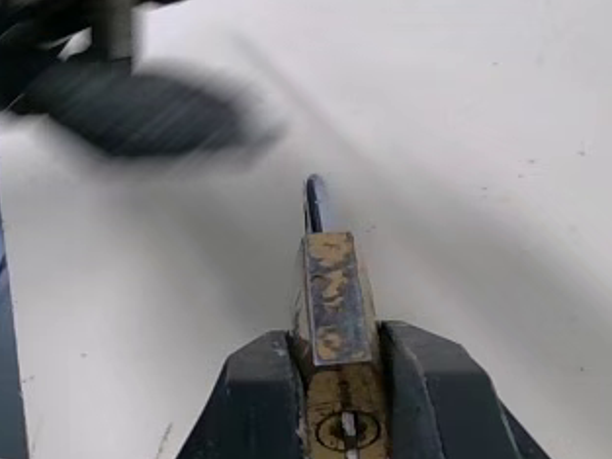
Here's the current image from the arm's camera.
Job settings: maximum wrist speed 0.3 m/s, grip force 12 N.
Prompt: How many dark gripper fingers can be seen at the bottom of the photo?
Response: Two

Prompt: Does the point at (331, 342) appear deeper in the image than the surface at (546, 272)? Write 1 for yes and 0 for no.
Response: 0

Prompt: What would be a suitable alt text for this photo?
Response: A worn brass-coloured block with a metal loop is held in dark gripper fingers above a pale, marked surface.

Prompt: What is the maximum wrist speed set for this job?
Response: 0.3 m/s

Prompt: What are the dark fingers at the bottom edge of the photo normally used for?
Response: Gripping and holding objects

